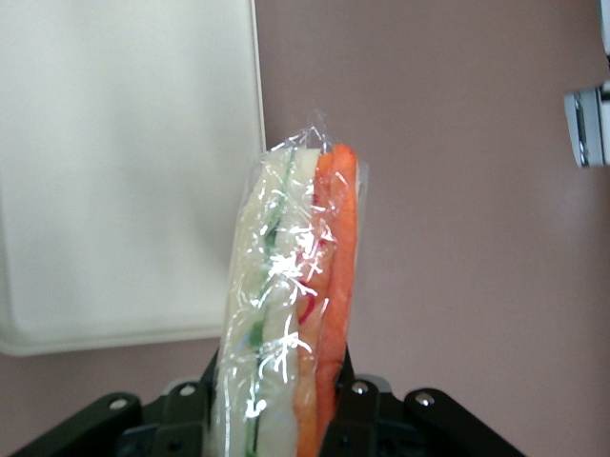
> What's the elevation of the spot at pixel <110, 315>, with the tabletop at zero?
It's 0.0 centimetres up.
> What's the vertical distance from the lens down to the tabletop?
It's 35.9 centimetres up.
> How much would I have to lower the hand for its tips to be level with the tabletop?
The tips are 20.5 centimetres up.
